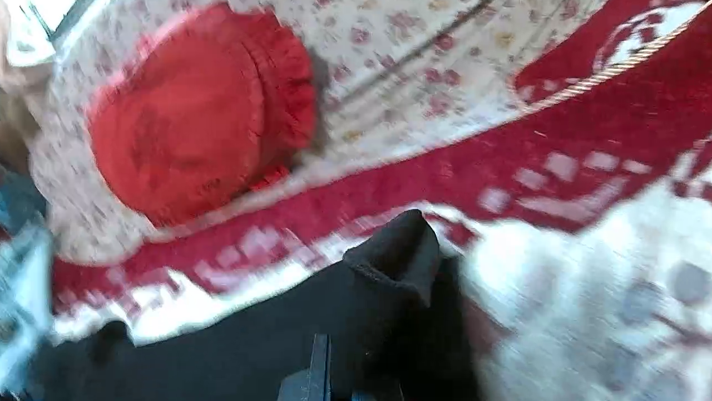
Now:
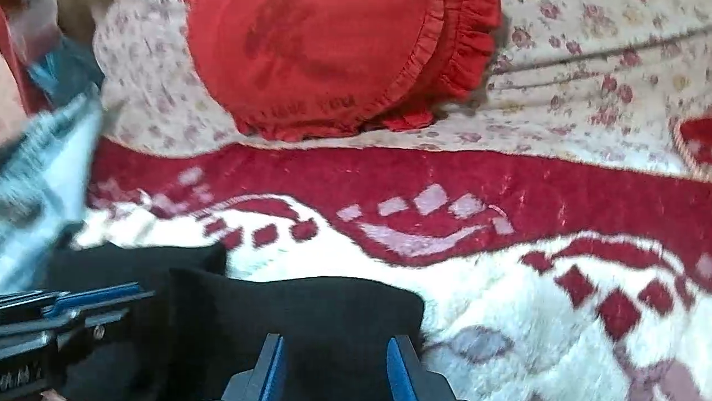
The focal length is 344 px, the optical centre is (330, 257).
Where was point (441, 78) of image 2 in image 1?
[281, 137]
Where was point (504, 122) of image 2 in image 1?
[348, 151]
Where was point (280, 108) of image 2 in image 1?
[172, 203]
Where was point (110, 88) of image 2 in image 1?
[56, 213]
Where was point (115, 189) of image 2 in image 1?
[70, 297]
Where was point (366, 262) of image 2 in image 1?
[208, 300]
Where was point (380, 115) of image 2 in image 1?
[246, 183]
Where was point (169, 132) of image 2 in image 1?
[106, 241]
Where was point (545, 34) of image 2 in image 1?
[360, 60]
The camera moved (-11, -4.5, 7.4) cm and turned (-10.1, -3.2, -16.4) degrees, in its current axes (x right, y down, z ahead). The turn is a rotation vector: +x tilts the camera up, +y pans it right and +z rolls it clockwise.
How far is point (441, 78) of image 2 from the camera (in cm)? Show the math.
Match in image 1: (281, 137)
Lens distortion: too large to triangulate
Depth by eye ~ 34.1 cm
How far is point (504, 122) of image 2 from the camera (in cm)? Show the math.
Match in image 1: (348, 151)
Lens distortion: too large to triangulate
Depth by eye ~ 35.7 cm
